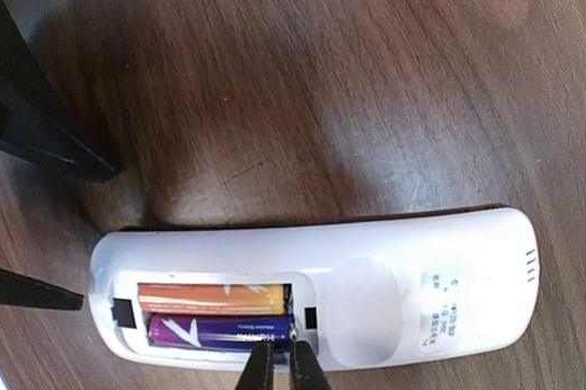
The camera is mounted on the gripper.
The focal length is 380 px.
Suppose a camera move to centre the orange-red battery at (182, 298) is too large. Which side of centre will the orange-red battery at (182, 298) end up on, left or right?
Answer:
right
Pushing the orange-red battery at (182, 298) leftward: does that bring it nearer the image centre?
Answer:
no
